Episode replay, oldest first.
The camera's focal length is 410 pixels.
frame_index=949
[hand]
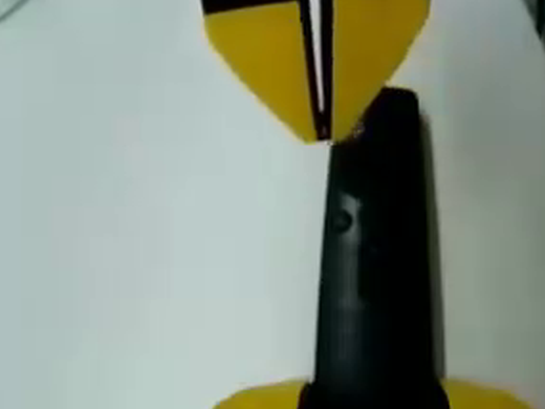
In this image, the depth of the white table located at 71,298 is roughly 0.179 m.
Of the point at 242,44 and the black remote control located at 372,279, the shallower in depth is the point at 242,44.
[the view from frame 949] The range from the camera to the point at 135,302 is 0.169 m.
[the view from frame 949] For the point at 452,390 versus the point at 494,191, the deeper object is the point at 494,191.
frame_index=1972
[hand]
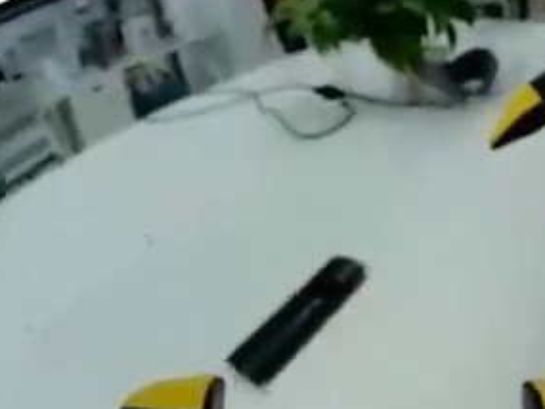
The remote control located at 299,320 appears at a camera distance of 0.338 m.
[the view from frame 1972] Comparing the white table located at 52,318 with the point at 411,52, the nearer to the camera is the white table located at 52,318.
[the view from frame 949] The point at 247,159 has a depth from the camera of 0.189 m.
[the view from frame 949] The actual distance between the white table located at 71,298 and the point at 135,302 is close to 0.040 m.
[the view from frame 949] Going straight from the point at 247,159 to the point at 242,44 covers 0.109 m.
